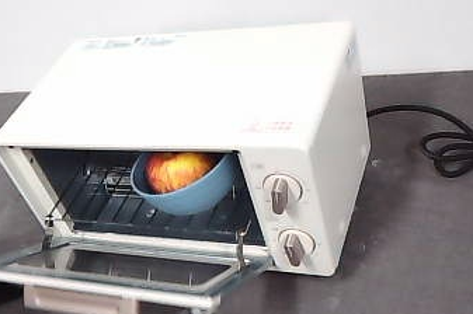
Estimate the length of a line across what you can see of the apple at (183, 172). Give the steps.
Physical size ~ 6.3 cm
Endpoints: (146, 172), (205, 172)
Size in pixels = 205 - 146 = 59 px
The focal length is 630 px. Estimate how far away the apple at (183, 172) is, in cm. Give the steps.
Distance from the camera = focal length * physical size / size in pixels = 630 * 6.3 / 59 = 67.3 cm
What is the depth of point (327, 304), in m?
0.67
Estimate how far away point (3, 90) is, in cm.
117.6
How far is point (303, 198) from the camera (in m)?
0.59
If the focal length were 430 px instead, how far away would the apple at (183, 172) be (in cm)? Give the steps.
Distance from the camera = focal length * physical size / size in pixels = 430 * 6.3 / 59 = 45.9 cm
